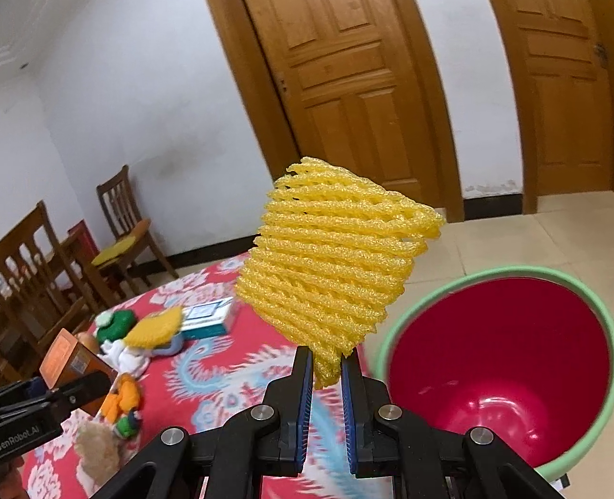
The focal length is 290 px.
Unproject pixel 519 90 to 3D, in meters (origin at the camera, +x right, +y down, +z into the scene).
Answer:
(0.969, -0.791, 0.975)

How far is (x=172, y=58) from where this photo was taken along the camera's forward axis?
1.331m

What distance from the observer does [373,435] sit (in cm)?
6.5

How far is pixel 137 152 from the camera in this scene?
5.653ft

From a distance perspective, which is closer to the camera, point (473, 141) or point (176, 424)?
point (176, 424)

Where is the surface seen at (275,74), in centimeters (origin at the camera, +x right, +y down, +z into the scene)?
(-20.5, -105.4, 154.6)

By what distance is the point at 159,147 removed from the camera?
1674 millimetres

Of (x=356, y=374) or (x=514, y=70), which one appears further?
(x=514, y=70)

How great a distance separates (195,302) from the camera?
43.1cm

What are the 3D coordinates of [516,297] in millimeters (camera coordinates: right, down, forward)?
(243, 51, 279)

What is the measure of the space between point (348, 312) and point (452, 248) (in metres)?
1.326

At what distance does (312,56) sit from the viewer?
141.7cm

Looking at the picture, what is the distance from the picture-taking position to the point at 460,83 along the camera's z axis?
3.494 feet

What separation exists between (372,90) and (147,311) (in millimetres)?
1503

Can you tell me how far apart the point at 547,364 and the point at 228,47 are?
1.724 m

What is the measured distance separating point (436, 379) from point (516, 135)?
1345 mm

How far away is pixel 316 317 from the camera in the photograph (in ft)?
0.360

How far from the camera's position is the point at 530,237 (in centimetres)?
110.2

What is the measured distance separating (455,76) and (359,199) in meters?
1.393

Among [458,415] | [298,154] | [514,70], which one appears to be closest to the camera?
[458,415]

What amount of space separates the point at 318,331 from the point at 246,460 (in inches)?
2.42

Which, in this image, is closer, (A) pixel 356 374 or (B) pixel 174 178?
(A) pixel 356 374

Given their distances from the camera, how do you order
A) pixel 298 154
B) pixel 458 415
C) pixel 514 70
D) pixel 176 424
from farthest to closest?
pixel 298 154
pixel 514 70
pixel 458 415
pixel 176 424
